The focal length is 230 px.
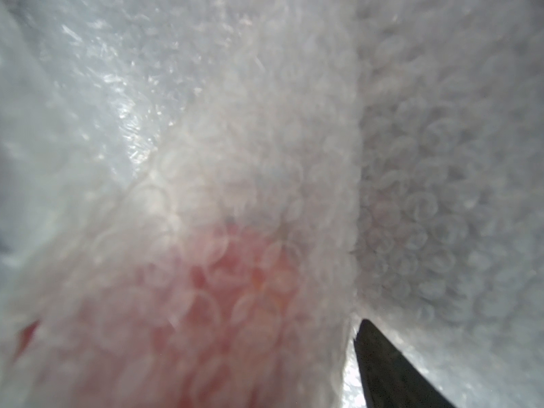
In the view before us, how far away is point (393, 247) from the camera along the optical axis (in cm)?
9.2

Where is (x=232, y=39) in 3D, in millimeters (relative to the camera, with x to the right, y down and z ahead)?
(-17, -66, 97)

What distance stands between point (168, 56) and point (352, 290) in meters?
0.136

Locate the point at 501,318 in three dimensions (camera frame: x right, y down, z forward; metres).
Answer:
(0.082, 0.038, 0.084)

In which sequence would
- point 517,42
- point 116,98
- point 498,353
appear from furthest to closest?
1. point 116,98
2. point 498,353
3. point 517,42

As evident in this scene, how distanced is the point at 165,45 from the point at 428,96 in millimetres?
115

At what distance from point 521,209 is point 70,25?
22.6 cm

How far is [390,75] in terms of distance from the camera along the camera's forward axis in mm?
78

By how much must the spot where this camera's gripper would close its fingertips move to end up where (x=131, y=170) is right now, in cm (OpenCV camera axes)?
(-8.6, -6.9, 4.4)

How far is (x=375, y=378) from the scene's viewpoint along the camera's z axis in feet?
0.264

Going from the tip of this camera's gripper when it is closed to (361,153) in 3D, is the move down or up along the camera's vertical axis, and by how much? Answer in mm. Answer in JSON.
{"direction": "up", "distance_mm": 68}

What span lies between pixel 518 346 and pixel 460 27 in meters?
0.104

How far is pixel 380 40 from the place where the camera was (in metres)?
0.077

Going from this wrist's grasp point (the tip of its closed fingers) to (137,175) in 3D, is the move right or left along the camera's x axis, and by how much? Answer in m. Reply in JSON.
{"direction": "left", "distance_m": 0.082}

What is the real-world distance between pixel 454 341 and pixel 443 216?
1.94 inches

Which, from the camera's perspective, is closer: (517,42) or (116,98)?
(517,42)

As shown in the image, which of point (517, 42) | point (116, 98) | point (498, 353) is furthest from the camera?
point (116, 98)

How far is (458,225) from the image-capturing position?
0.081 metres

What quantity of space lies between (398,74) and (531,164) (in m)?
0.047

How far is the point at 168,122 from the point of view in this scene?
0.395 ft

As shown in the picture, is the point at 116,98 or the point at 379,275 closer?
the point at 379,275

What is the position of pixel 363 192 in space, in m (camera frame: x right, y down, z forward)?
(0.037, -0.004, 0.093)

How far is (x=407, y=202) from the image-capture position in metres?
0.086

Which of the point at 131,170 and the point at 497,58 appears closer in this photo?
the point at 497,58

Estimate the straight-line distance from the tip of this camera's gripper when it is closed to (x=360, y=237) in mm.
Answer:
53

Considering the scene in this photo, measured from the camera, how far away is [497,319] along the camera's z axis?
0.277ft

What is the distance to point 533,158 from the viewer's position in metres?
0.069
